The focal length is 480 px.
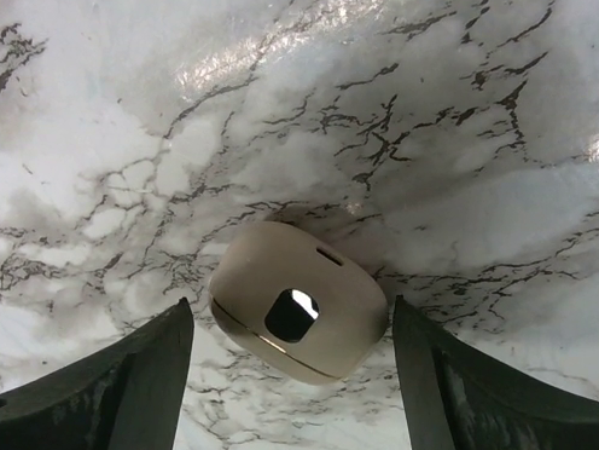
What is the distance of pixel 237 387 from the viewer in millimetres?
193

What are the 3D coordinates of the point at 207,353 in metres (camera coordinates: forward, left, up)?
(0.189, 0.037, -0.052)

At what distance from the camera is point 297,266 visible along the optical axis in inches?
5.25

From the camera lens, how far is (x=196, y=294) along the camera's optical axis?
0.577ft

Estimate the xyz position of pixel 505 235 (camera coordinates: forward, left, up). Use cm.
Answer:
(12.7, -5.6, -0.3)

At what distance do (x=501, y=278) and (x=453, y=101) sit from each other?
52 mm

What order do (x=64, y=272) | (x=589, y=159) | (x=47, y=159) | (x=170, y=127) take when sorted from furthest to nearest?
(x=64, y=272)
(x=47, y=159)
(x=170, y=127)
(x=589, y=159)

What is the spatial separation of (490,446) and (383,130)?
8.2 centimetres

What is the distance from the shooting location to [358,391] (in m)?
0.17

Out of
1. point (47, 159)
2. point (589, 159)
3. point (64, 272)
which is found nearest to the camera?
point (589, 159)

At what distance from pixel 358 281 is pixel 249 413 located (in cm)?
9.7

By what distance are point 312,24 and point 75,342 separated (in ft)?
0.58

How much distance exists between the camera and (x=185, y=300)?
0.17m

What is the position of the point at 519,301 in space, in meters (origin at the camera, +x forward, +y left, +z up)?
(0.134, -0.064, -0.022)

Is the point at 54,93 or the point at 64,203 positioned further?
the point at 64,203

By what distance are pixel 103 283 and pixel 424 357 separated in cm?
13.6

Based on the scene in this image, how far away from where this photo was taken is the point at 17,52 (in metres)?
0.15

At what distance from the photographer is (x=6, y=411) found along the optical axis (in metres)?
0.07

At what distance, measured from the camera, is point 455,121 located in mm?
118

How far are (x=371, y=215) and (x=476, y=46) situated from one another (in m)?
0.05

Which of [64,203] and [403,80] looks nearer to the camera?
[403,80]

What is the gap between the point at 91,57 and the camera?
0.476ft

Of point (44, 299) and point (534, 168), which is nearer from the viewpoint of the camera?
point (534, 168)
